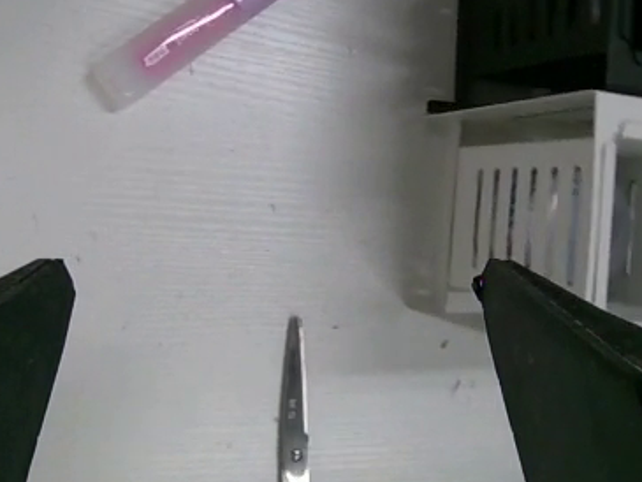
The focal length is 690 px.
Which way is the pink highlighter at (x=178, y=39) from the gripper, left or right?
Left for the pink highlighter at (x=178, y=39).
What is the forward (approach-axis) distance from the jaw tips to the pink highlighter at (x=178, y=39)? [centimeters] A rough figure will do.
About 18 cm.
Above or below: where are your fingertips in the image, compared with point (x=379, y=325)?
In the image, the fingertips are above point (x=379, y=325).
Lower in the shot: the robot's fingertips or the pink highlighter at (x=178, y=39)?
The robot's fingertips are lower in the shot.
